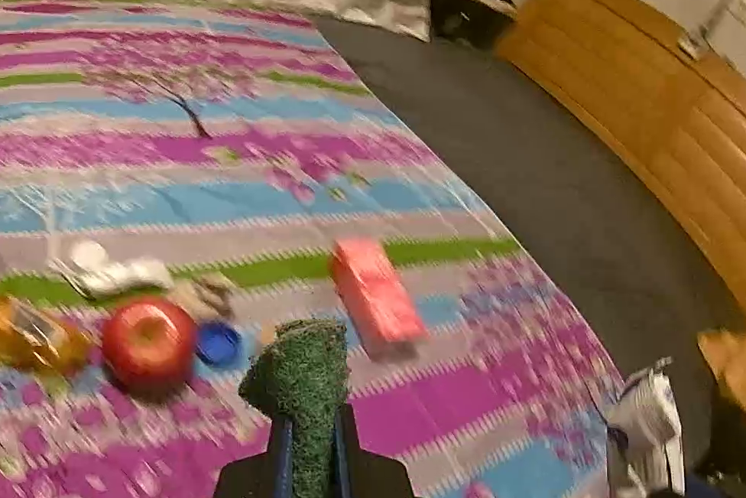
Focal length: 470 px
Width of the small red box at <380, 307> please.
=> Best guess: 6.6 centimeters.
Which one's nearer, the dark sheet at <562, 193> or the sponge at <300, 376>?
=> The sponge, I think.
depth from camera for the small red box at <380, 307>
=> 46.6 centimeters or so.
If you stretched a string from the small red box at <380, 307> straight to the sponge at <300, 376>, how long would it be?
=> Approximately 35.8 centimeters.
